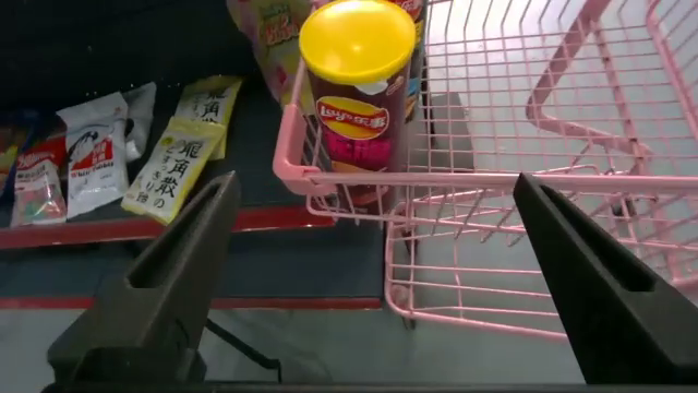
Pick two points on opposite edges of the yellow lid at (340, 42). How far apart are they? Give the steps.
Actual size: about 6.6 cm
Edge pixels: (300, 42), (414, 42)
Size in the image = 414 - 300 = 114 px
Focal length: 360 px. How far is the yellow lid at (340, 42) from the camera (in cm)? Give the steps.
Distance = focal length * actual size / size in the image = 360 * 6.6 / 114 = 20.8 cm
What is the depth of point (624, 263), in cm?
8.3
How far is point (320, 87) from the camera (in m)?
0.221
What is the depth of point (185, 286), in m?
0.081
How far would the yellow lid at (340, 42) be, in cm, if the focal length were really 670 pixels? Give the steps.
Distance = focal length * actual size / size in the image = 670 * 6.6 / 114 = 38.8 cm
